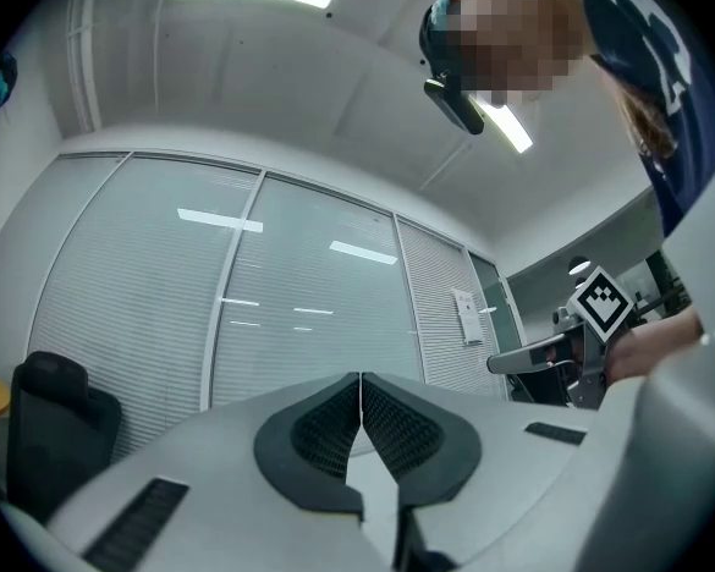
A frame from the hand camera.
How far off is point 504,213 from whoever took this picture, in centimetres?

250.9cm.

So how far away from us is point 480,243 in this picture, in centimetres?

241.8cm.

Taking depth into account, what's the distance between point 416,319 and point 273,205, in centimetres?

114.7cm.

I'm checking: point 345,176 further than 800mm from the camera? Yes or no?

Yes.

